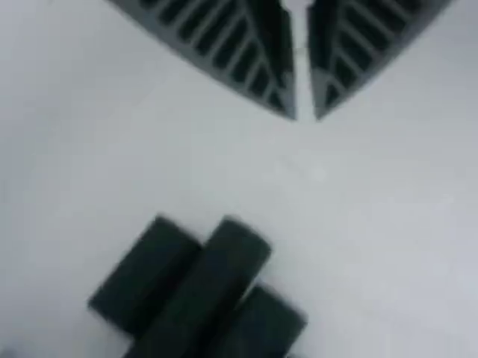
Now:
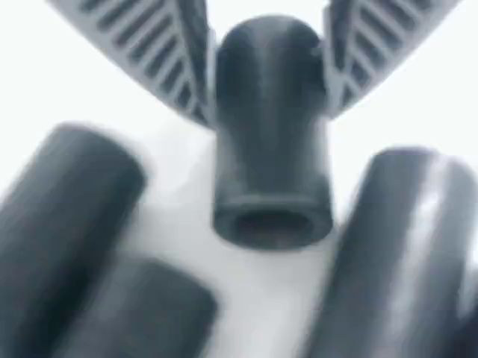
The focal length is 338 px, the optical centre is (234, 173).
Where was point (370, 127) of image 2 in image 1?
[328, 137]
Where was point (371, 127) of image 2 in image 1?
[328, 136]
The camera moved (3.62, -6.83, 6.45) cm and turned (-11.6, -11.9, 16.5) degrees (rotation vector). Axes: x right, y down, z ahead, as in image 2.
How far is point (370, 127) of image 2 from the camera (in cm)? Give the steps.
Same point in image 1: (328, 137)
Lens distortion: small
With the camera's turn undone = (328, 137) rotated by (11.6, 11.9, -16.5) degrees = (389, 19)
Disparity in y = 19 − 127 = -108 px
Pixels from centre = 19 − 173 = -154 px
Depth = (focal length × move down − pixels from centre × move ahead) ÷ disparity = (338 × (-6.83) − (-154) × 6.45) ÷ (-108) = (-2308.54 − (-993.3)) ÷ (-108) = -1315.24 ÷ (-108) = 12.2 cm
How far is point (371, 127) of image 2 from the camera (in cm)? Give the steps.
Same point in image 1: (328, 136)
Lens distortion: small
With the camera's turn undone = (328, 136) rotated by (11.6, 11.9, -16.5) degrees = (389, 18)
Disparity in y = 18 − 127 = -109 px
Pixels from centre = 18 − 173 = -155 px
Depth = (focal length × move down − pixels from centre × move ahead) ÷ disparity = (338 × (-6.83) − (-155) × 6.45) ÷ (-109) = (-2308.54 − (-999.75)) ÷ (-109) = -1308.79 ÷ (-109) = 12.0 cm
